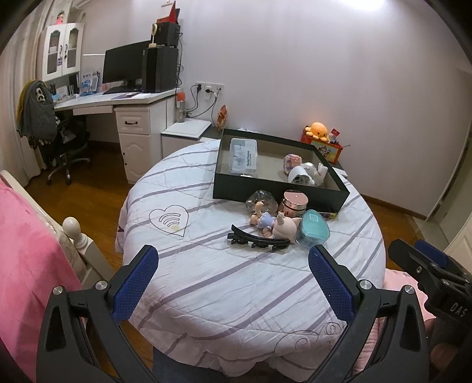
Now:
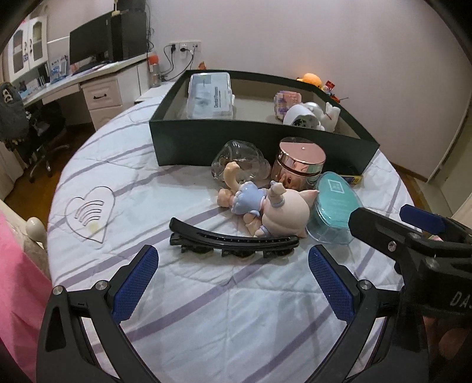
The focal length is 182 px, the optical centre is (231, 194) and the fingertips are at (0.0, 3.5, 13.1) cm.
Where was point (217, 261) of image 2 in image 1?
[249, 249]
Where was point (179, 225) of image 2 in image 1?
[235, 228]
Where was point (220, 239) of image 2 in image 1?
[252, 237]
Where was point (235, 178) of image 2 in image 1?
[260, 209]
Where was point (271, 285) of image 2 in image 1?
[275, 262]
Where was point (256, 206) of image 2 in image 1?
[269, 224]
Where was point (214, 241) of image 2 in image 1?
[250, 237]
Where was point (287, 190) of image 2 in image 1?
[285, 217]
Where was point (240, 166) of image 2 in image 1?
[263, 203]
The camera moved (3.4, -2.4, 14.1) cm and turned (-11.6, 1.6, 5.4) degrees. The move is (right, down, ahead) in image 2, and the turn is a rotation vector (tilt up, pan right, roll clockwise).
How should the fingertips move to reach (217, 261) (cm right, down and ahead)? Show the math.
In image 1: (249, 249)
Lens distortion: small
Corrected for the turn = (249, 249) rotated by (11.6, -1.6, -5.4) degrees = (246, 209)
Disparity in y = 209 - 261 = -52 px
Pixels from centre = 209 - 194 = 15 px
Depth = (focal length × move down - pixels from centre × move ahead) / disparity = (182 × (-2.4) - 15 × 14.1) / (-52) = (-436.8 - 211.5) / (-52) = -648.3 / (-52) = 12.5 cm
Right of the camera ≈ -1.0 cm
Down from the camera ≈ 4.9 cm
From the fingertips = (right, down, depth) - fingertips = (-1.0, 4.9, 12.5) - (0.0, 3.5, 13.1) = (-1.0, 1.4, -0.6) cm
Between the fingers? maybe
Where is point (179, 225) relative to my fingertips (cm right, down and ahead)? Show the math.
In image 1: (235, 228)
Lens distortion: small
Corrected for the turn = (235, 228) rotated by (11.6, -1.6, -5.4) degrees = (231, 191)
Disparity in x = 231 - 179 = 52 px
Pixels from centre = 231 - 231 = 0 px
Depth = (focal length × move right - pixels from centre × move ahead) / disparity = (182 × 3.4 - 0 × 14.1) / 52 = (618.8 - 0) / 52 = 618.8 / 52 = 11.9 cm
Right of the camera ≈ -3.5 cm
Down from the camera ≈ 2.2 cm
From the fingertips = (right, down, depth) - fingertips = (-3.5, 2.2, 11.9) - (0.0, 3.5, 13.1) = (-3.5, -1.3, -1.2) cm
Between the fingers? maybe
